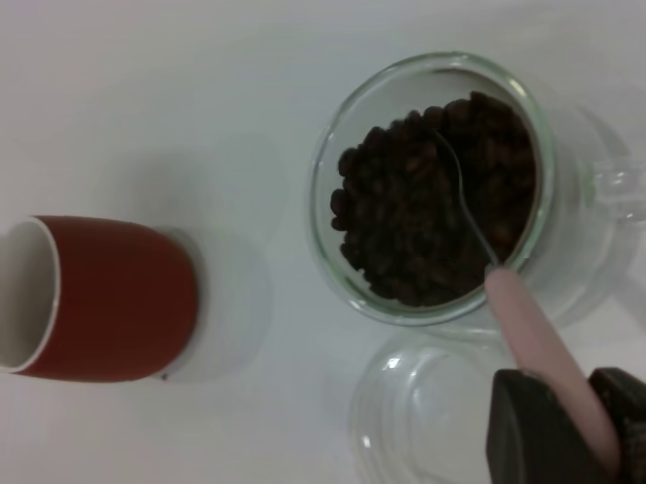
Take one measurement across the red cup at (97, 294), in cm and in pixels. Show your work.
Physical span ~ 8.7 cm
Edge pixels: (95, 381), (100, 219)
Span in pixels = sqrt((100 - 95)**2 + (381 - 219)**2) = 162 px
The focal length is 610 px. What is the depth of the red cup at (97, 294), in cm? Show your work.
Distance = focal length * physical span / span in pixels = 610 * 8.7 / 162 = 32.8 cm
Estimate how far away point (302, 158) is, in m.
0.327
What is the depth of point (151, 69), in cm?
41.5
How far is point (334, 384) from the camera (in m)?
0.296
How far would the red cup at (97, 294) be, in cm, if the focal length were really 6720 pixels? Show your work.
Distance = focal length * physical span / span in pixels = 6720 * 8.7 / 162 = 360.9 cm
